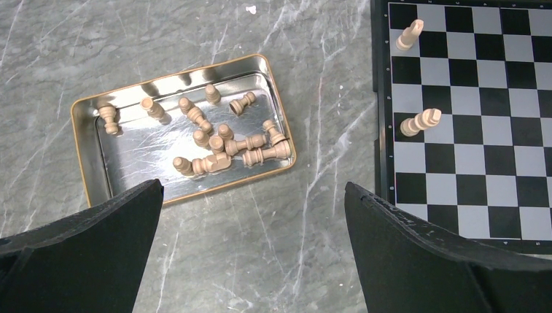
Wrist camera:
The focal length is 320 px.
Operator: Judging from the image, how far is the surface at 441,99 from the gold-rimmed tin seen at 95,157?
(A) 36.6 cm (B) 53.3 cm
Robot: A
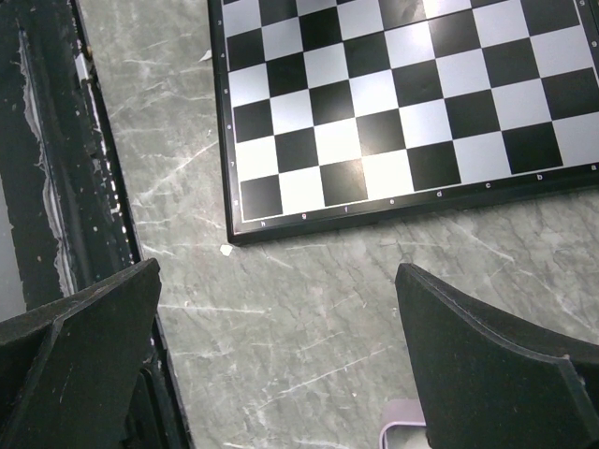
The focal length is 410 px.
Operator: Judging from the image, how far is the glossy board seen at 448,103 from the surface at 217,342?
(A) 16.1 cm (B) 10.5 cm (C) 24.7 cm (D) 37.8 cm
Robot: C
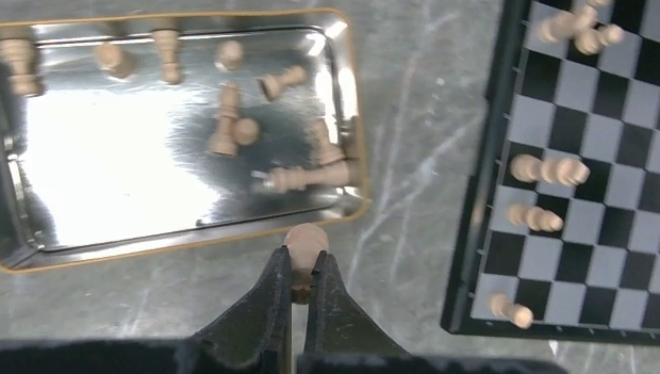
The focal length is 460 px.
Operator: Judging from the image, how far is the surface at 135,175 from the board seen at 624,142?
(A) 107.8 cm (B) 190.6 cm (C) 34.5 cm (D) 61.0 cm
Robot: C
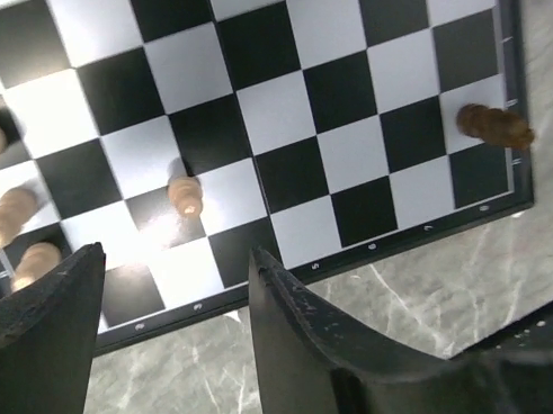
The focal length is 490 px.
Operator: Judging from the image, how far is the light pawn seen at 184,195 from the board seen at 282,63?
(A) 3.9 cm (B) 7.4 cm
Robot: B
